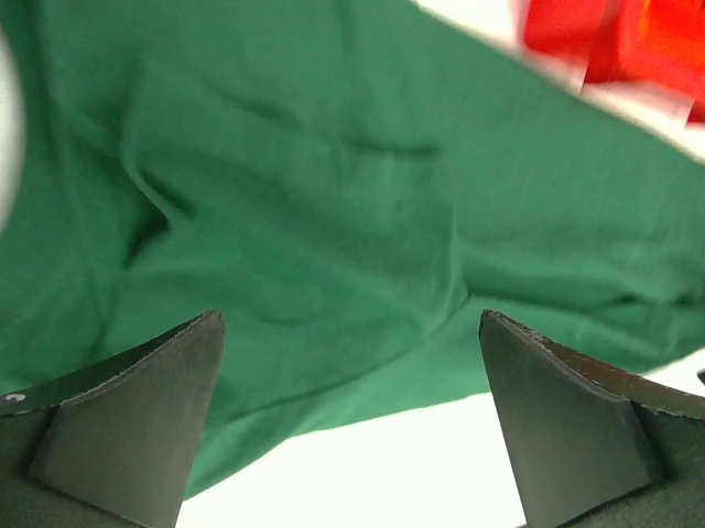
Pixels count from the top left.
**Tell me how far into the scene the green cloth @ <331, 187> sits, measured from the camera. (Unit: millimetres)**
219mm.

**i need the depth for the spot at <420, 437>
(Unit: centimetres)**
32.0cm.

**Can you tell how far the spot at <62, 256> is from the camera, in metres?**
0.178m.

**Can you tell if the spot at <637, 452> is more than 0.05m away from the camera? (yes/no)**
Yes.

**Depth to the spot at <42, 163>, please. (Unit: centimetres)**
16.9cm.

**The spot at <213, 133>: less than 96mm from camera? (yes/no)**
No.

